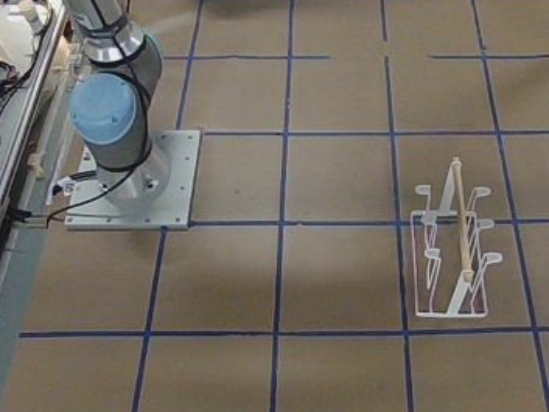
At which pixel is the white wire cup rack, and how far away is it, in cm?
(450, 268), 111.2 cm
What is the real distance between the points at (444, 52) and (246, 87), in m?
0.499
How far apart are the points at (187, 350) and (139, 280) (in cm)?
18.1
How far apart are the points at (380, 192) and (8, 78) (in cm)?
184.8
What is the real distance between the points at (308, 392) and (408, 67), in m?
0.831
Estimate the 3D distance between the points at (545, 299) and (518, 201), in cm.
22.7
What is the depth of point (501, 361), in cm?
103.0
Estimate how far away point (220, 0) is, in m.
1.519
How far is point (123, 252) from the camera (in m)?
1.148
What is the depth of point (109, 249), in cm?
115.2
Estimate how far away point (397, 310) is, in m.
1.081
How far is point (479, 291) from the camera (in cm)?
109.4
